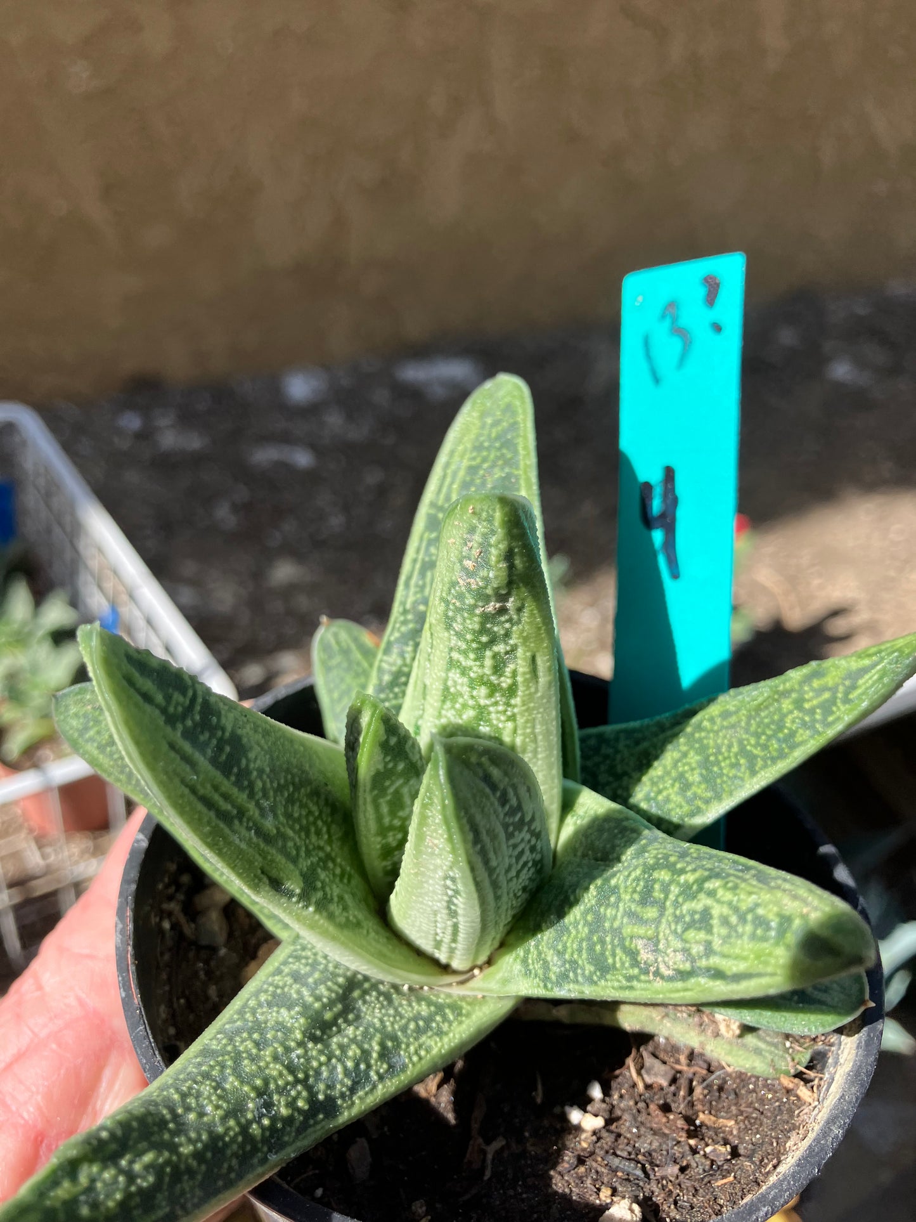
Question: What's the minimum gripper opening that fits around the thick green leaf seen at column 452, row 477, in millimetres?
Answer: 21mm.

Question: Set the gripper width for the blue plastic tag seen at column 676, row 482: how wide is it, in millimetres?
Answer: 19mm.

